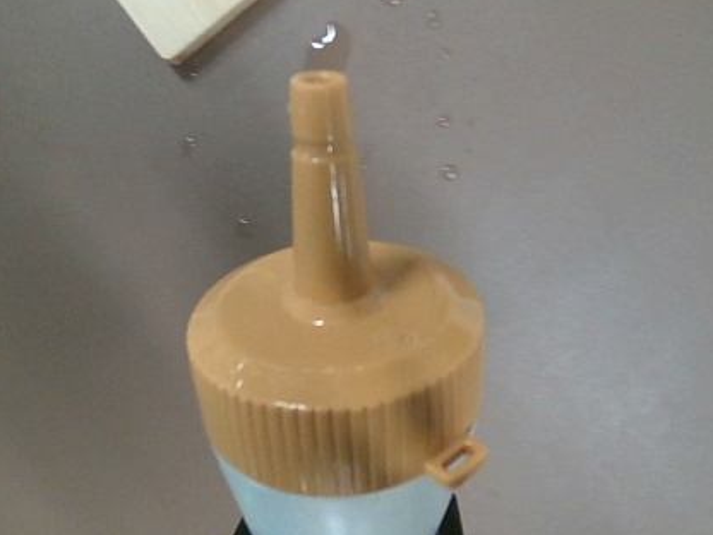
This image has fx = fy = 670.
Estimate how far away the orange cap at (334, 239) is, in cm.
10.3
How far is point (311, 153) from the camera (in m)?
0.098
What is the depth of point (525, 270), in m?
0.407
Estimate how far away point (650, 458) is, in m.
0.407
